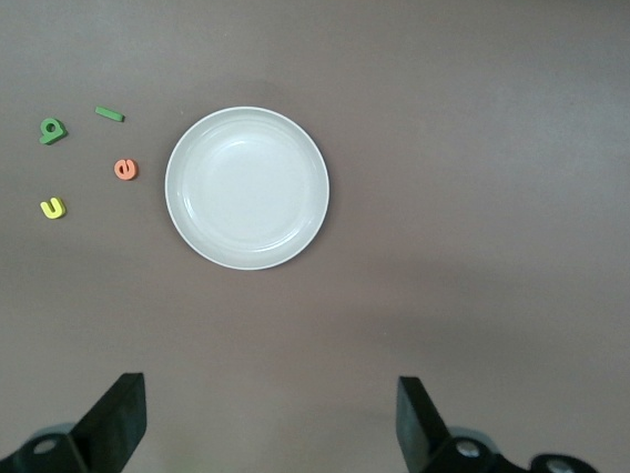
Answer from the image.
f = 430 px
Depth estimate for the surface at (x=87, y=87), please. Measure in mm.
It's about 508 millimetres away.
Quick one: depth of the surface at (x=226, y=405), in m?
Maybe 0.612 metres.
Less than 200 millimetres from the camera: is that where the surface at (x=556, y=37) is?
No.
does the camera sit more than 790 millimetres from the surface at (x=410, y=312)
No.
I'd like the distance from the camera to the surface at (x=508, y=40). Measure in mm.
Somewhere near 514 millimetres.
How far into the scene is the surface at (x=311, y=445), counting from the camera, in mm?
It's roughly 631 millimetres from the lens.
